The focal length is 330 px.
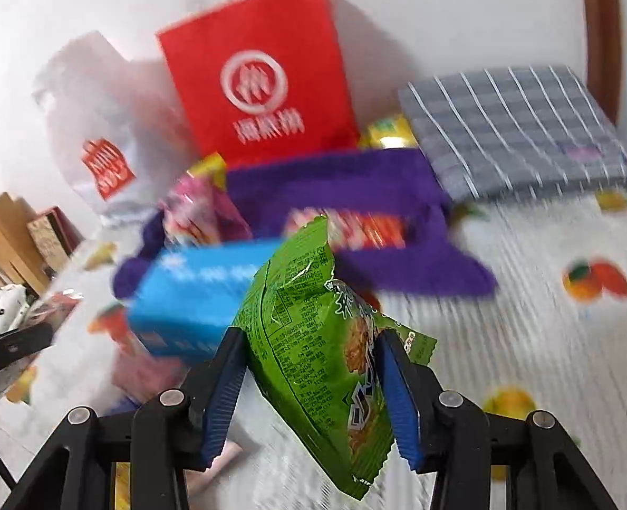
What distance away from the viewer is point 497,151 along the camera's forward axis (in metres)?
0.336

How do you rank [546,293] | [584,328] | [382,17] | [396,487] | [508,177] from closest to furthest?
[396,487] → [584,328] → [546,293] → [508,177] → [382,17]

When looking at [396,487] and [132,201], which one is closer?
[396,487]

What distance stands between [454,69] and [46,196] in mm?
999

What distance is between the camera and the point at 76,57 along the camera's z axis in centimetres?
29.9

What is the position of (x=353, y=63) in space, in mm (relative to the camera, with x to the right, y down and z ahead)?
(61, -294, 435)

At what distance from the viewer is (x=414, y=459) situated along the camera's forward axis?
0.061m

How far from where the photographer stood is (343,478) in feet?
0.287

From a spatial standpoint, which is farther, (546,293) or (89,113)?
(89,113)

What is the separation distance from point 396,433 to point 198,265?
0.213 metres

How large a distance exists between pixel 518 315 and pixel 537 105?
355 millimetres

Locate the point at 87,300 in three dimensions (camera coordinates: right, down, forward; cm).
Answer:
(-30.3, 6.2, 35.6)

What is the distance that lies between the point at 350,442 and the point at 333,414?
12mm

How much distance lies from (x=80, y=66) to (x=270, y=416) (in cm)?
48.7

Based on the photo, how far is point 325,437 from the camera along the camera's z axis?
0.088 m

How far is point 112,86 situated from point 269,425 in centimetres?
46.6

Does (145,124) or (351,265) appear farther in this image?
(145,124)

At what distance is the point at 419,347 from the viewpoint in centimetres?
12.6

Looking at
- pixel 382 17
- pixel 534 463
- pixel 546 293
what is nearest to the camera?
pixel 534 463

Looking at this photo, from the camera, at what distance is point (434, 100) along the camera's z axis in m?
0.402

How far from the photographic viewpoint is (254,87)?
0.375 meters

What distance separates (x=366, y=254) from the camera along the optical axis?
0.840 ft

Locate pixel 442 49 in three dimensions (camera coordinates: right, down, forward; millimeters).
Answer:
(199, -316, 400)
